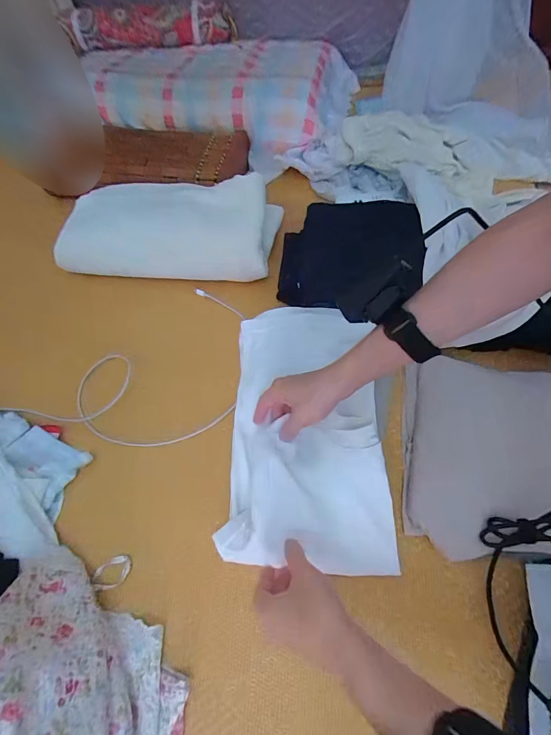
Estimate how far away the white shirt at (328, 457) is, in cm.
43.2
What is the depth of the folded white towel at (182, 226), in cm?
58.3
